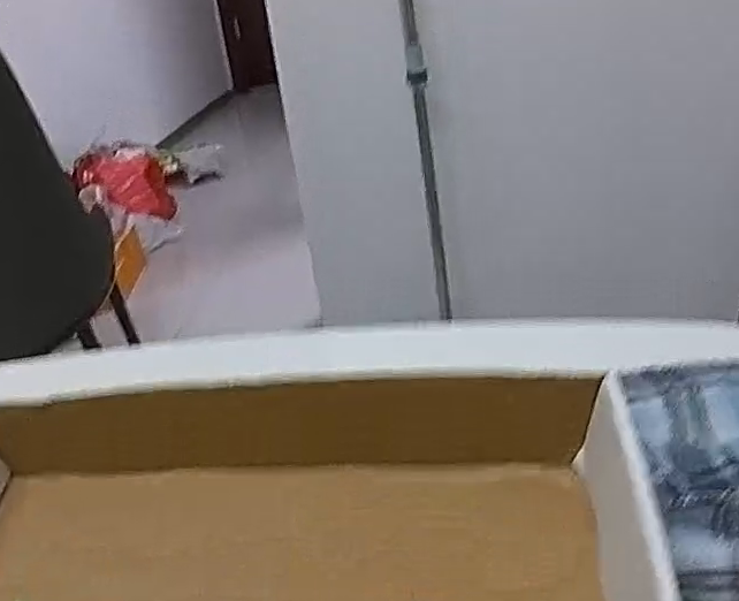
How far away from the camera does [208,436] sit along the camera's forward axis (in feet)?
0.79

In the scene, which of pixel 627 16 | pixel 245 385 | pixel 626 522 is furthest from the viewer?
pixel 627 16

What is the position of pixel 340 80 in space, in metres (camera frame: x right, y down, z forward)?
(-0.054, -0.395, 1.215)

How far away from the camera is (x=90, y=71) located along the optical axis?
269.2 centimetres

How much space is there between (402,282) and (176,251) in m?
1.16

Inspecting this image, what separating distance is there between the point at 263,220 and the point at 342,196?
1.12 metres

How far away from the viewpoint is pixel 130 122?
3.01 m

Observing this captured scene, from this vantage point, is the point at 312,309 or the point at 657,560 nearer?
the point at 657,560

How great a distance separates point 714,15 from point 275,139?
92.95 inches

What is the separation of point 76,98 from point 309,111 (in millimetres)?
1786

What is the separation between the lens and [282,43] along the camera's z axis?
1.20 meters

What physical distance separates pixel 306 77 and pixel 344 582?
114.0cm

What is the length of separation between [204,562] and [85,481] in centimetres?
7.1

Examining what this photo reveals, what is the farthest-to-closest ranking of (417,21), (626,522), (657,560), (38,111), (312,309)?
(38,111)
(312,309)
(417,21)
(626,522)
(657,560)

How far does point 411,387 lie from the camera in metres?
0.22

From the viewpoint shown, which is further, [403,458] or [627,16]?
[627,16]

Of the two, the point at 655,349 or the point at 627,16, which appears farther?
the point at 627,16

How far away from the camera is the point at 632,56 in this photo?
1085 millimetres

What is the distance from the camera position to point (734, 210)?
1168 mm

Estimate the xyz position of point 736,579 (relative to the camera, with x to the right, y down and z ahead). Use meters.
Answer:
(0.105, 0.074, 0.170)

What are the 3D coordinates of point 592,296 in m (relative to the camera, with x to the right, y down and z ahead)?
(0.425, -0.020, 1.325)

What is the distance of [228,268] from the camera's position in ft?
7.04

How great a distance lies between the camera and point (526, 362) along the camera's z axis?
30.2cm
